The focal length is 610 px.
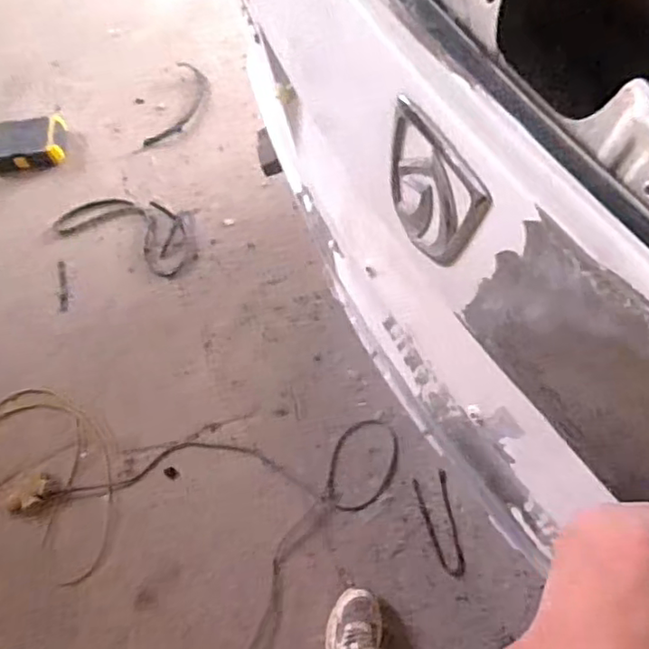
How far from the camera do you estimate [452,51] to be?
15.69 inches

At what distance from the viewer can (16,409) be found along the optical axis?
1568 mm

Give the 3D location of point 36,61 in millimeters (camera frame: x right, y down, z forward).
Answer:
(-1030, -943, 2192)

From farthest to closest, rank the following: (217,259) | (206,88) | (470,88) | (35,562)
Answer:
(206,88) > (217,259) > (35,562) > (470,88)

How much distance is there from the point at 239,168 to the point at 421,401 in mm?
1239

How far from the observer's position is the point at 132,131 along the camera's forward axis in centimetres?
196.3

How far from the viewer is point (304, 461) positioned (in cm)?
149.7

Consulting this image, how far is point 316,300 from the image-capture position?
161.3cm

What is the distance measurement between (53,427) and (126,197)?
2.392ft

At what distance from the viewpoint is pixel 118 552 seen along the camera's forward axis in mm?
1475

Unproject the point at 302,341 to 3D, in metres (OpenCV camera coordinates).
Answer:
(-0.057, 0.043, 1.582)

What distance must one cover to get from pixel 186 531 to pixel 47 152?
4.127ft

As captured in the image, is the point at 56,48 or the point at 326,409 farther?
the point at 56,48

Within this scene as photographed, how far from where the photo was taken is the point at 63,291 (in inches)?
70.28

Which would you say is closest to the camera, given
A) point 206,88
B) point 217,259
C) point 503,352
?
point 503,352

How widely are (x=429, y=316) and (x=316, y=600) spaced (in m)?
0.921

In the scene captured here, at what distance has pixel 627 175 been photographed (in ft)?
1.162

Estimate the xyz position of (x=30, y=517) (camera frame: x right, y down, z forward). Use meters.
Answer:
(-0.711, 0.466, 1.480)

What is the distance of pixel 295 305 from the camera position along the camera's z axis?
1.622 meters

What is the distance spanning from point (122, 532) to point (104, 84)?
144.0 centimetres

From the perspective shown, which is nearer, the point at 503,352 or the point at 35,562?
the point at 503,352

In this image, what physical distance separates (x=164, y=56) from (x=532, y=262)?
200.9 cm

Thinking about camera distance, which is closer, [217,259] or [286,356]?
[286,356]
